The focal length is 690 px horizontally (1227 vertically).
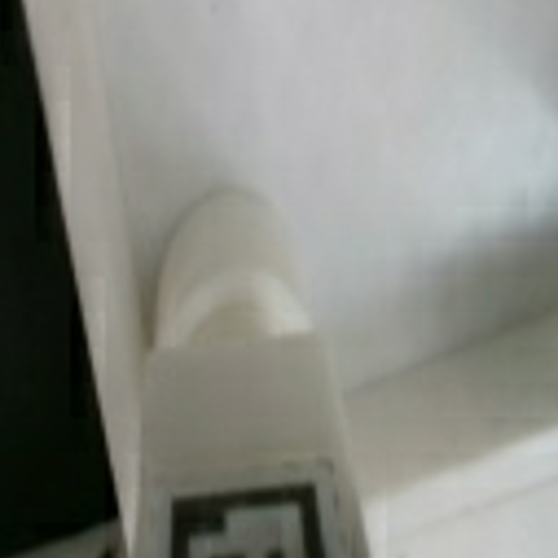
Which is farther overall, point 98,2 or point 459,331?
point 459,331

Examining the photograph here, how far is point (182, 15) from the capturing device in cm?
14.1

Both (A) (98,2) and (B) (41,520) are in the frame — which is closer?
(A) (98,2)

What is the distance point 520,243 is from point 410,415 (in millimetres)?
34

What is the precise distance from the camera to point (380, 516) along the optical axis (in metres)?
0.144

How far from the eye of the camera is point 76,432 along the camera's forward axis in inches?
6.23

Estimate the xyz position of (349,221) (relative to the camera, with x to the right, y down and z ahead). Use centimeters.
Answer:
(1.6, -0.7, 15.6)

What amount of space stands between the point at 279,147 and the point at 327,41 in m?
0.016

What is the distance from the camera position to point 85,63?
12.9 cm

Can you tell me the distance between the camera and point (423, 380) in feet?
0.534

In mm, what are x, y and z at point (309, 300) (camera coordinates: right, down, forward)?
(7, 3, 159)

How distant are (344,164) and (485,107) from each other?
0.101 ft

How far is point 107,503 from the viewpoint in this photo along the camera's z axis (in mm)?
163

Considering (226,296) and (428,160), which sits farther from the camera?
(428,160)

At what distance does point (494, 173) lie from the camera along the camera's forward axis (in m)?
0.159

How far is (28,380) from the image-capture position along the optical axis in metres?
0.154

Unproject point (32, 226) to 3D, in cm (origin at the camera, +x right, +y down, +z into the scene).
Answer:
(-5.3, -0.6, 14.6)

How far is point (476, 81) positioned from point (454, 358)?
36mm

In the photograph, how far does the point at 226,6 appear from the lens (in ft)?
0.465
